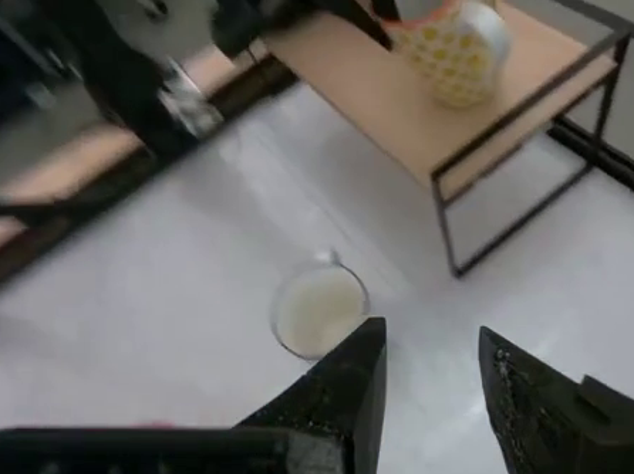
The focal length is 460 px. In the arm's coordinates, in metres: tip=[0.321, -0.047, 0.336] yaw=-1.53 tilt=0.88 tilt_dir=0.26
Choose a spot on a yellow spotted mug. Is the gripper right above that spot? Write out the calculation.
Yellow spotted mug: pixel (454, 44)
Where the gripper would land: (490, 454)
Error right in the picture ~ 0.010 m, after correcting for the viewing angle (in raw pixels, the point is left of the landing spot)
Error up in the picture ~ 0.249 m
Picture right, in the arm's axes = (cos(yaw), sin(yaw)) = (cos(-1.53), sin(-1.53)) = (0.041, -0.999)
Picture up, in the arm's axes = (-sin(yaw), cos(yaw)) = (0.999, 0.041)
Move = error right * picture right + error up * picture up = 0.010 * (0.041, -0.999) + 0.249 * (0.999, 0.041) = (0.249, 0.000) m
Goal = tip + move = (0.321, -0.047) + (0.249, 0.000) = (0.570, -0.047) m
Distance to move = sqrt(0.249**2 + 0.000**2) = 0.249 m
Lined up (within 0.02 m)? 0.249 >= 0.02, so no
